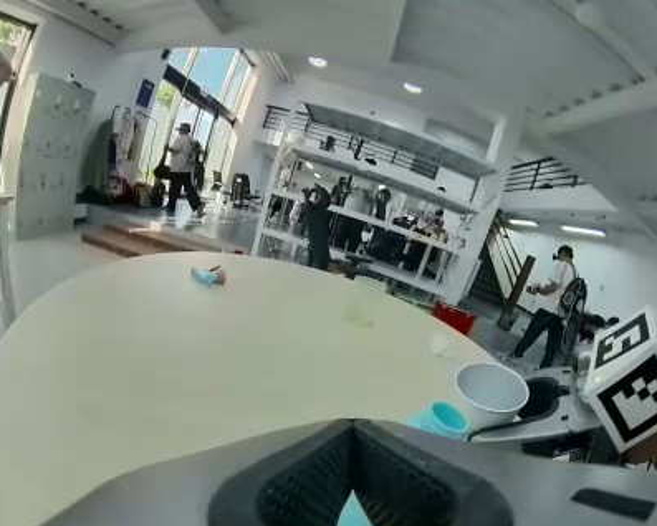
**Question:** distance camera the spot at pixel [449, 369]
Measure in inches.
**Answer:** 18 in.

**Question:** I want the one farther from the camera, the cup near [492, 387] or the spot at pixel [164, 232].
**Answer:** The spot at pixel [164, 232].

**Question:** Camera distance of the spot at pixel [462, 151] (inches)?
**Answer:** 78 in.

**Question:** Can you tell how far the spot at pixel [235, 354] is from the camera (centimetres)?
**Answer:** 33 cm.

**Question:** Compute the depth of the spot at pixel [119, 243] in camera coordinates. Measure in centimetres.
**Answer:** 244 cm.

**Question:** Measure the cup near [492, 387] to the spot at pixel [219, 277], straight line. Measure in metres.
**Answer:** 0.55 m.

